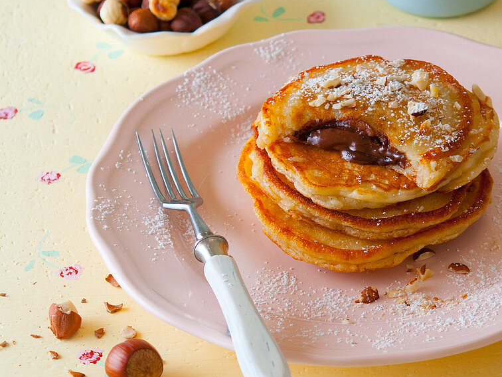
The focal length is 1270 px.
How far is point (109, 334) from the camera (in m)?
0.508
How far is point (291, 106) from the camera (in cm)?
53.5
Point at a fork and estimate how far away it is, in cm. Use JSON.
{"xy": [224, 281], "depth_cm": 48.5}
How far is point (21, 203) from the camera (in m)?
0.564
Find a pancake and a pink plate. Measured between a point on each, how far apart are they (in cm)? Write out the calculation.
Pancake: pixel (347, 245), depth: about 51.3 cm
Pink plate: pixel (315, 303), depth: about 50.6 cm
Difference in the image plane: about 2.6 cm
Depth difference = 51.3 - 50.6 = 0.7 cm
Total distance = sqrt(difference in the image plane^2 + depth difference^2) = sqrt(2.6^2 + 0.7^2) = 2.7 cm
